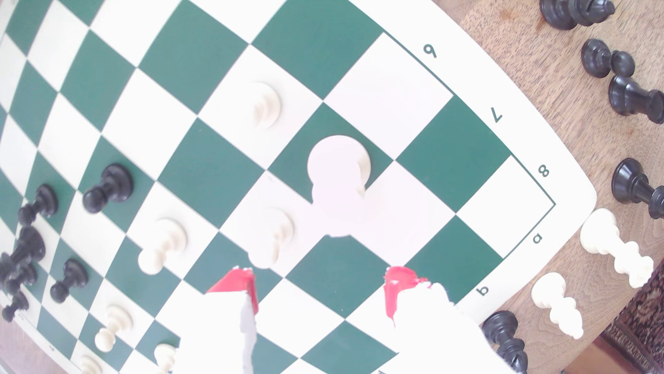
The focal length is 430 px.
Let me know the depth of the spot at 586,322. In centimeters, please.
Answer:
20.9 centimeters.
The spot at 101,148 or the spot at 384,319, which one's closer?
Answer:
The spot at 101,148.
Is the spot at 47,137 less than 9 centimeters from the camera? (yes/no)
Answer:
No.
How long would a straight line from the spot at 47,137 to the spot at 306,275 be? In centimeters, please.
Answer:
14.9 centimeters.
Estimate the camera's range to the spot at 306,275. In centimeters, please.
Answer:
18.7 centimeters.
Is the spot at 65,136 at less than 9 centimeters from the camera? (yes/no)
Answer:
No.
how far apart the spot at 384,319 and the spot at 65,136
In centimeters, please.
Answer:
18.0 centimeters.
